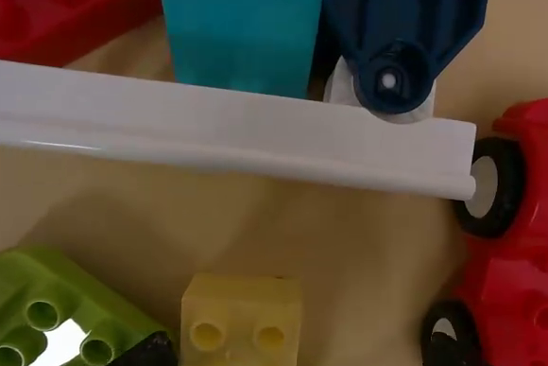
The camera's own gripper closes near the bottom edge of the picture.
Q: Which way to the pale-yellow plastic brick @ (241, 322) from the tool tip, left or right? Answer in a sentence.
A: Aligning the TCP with the pale-yellow plastic brick @ (241, 322) requires a shift to the left.
